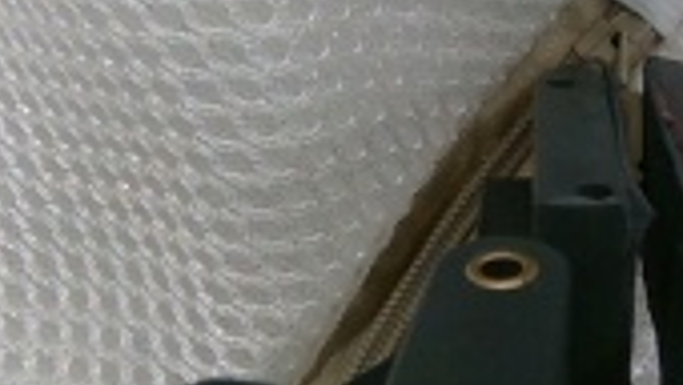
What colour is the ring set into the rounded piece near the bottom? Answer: The ring is a brassy gold colour.
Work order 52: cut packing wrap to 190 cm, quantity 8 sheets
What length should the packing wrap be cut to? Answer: 190 cm
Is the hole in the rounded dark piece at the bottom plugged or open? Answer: It looks open, with a dark gap in the middle.
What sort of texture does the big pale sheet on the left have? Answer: A bumpy, honeycomb-like pattern
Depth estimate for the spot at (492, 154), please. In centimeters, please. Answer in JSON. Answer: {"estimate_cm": 12.7}
